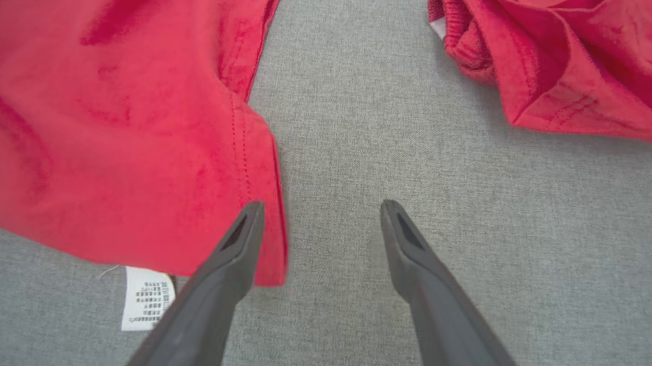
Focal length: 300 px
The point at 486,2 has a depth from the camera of 14.6 cm.
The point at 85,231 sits 14.9 cm from the camera.
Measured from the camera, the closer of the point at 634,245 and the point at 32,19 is the point at 634,245.
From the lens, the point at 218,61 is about 17.0 cm away.
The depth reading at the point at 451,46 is 15.9 cm.
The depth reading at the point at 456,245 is 14.3 cm.
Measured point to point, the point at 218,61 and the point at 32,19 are 15.1 cm apart.
